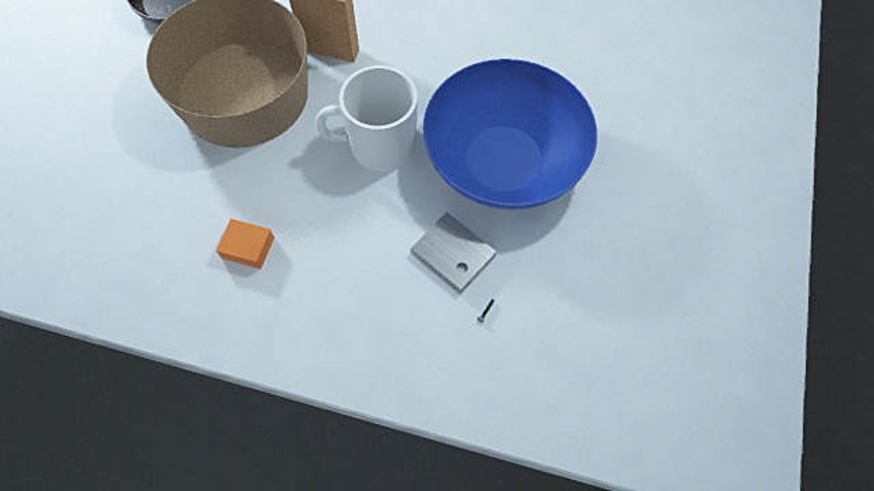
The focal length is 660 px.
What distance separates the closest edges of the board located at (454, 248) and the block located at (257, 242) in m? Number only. 0.139
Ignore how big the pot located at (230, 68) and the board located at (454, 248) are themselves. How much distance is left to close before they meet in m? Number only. 0.196
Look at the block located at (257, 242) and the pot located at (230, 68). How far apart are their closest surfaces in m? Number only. 0.091
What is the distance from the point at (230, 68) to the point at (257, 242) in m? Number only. 0.232
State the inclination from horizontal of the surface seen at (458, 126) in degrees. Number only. 40
